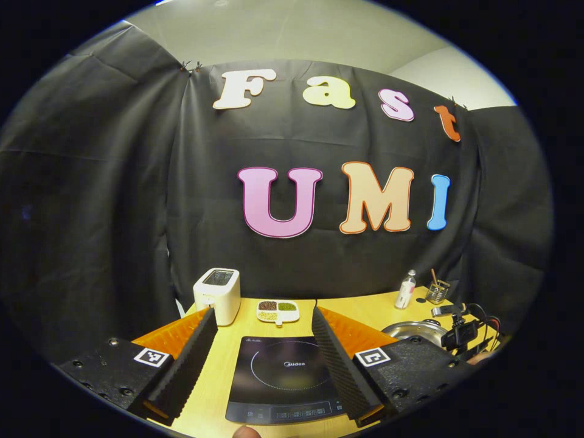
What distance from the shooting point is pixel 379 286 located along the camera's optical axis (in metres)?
0.789

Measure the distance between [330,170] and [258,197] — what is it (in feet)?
0.966

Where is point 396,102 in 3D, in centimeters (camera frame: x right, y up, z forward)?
(52.8, 62.4, 67.2)

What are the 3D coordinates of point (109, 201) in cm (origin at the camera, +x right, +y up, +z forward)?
(-57.7, 6.9, 41.7)

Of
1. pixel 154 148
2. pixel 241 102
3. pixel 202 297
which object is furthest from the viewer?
pixel 241 102

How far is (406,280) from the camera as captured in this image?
636 millimetres

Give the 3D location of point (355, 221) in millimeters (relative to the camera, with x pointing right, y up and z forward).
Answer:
(246, -11, 722)

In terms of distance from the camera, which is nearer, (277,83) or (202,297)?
(202,297)

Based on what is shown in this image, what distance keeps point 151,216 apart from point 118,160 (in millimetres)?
290

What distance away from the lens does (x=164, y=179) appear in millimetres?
681

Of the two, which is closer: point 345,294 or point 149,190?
point 149,190

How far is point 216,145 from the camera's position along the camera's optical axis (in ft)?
2.261

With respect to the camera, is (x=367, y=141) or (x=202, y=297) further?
(x=367, y=141)

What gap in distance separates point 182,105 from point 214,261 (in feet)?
2.754

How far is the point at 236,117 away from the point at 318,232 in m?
0.620

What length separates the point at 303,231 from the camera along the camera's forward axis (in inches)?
28.99

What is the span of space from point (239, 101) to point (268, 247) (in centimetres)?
71.9

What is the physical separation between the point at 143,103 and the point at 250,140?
501 mm

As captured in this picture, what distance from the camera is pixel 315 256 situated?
750mm

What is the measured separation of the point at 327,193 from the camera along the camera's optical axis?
71.7cm

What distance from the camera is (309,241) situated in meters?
0.738

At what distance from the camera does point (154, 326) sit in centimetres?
56.5

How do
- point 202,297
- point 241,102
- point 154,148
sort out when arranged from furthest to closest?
1. point 241,102
2. point 154,148
3. point 202,297
